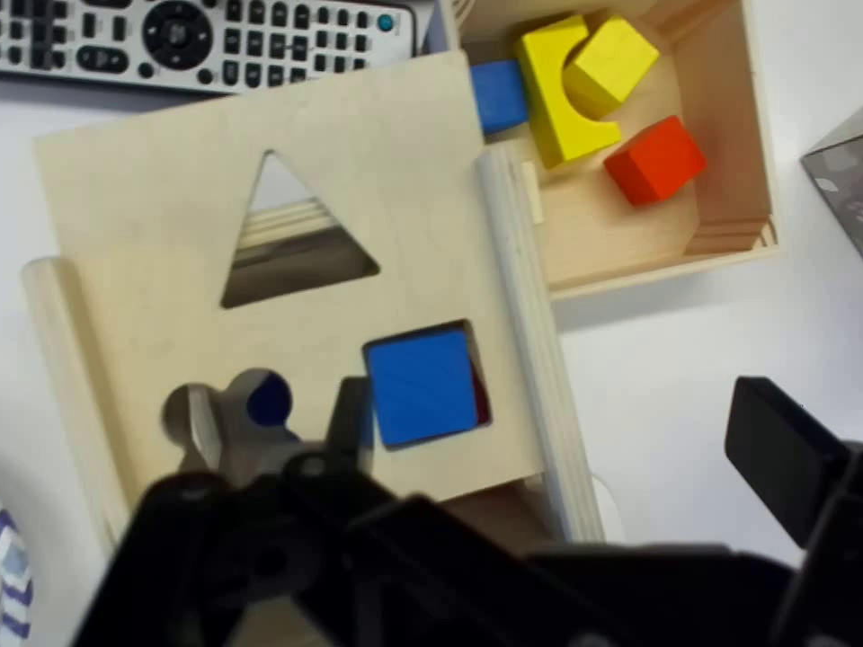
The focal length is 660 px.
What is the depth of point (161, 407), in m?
0.190
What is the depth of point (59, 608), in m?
0.317
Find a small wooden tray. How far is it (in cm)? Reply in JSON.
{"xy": [730, 108], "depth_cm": 29.6}
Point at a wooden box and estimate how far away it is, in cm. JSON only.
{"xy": [140, 193], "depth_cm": 18.8}
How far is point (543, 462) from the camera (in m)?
0.201
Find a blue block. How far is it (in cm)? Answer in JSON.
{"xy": [423, 385], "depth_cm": 19.7}
